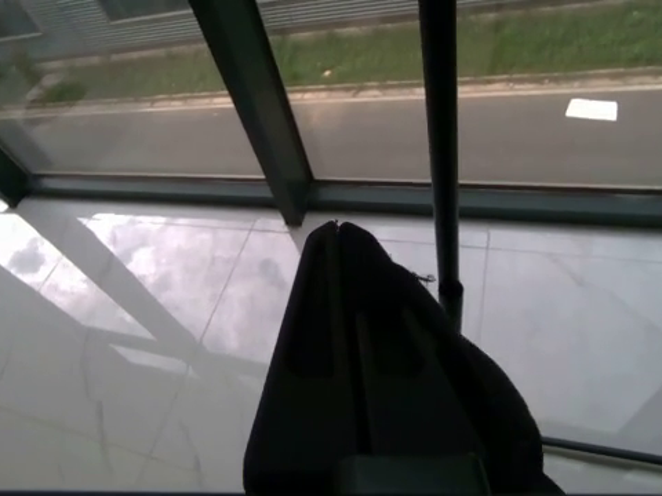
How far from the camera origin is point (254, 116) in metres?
1.18

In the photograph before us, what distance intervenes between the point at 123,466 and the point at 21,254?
103.2cm

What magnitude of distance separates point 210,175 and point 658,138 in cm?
132.4

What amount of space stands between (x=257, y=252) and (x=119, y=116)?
67.4 centimetres

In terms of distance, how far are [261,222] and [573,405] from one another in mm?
1022

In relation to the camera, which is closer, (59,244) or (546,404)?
(546,404)

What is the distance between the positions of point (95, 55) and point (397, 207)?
3.359 ft

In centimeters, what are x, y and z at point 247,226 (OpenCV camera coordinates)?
(-29.3, -7.5, 152.6)

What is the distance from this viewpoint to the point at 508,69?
42.50 inches

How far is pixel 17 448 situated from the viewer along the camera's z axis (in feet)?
3.85

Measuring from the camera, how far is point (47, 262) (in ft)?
5.31

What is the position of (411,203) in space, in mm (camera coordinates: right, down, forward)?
(239, -138, 1390)

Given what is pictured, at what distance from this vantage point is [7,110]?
1616 millimetres

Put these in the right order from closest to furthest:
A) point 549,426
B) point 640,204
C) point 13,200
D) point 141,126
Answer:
point 549,426 < point 640,204 < point 141,126 < point 13,200

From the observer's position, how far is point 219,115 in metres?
1.38

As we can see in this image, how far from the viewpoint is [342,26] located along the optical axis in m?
1.09

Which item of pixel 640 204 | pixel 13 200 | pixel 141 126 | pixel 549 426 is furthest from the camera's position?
pixel 13 200

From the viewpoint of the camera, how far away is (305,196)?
1501mm

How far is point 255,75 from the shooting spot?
1.15 m

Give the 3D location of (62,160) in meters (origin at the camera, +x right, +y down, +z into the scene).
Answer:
(-1.121, -0.367, 1.779)

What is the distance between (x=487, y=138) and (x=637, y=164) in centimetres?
37.3

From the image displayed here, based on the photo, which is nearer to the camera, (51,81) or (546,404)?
(546,404)
